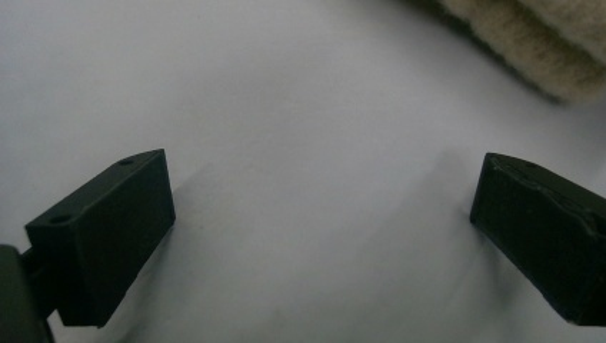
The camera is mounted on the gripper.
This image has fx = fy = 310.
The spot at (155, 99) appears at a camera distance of 4.5 inches.
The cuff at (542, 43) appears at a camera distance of 4.4 inches.
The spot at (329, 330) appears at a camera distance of 3.4 inches.
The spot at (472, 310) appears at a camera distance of 3.5 inches.
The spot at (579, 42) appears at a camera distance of 4.0 inches.
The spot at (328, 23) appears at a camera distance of 5.2 inches.
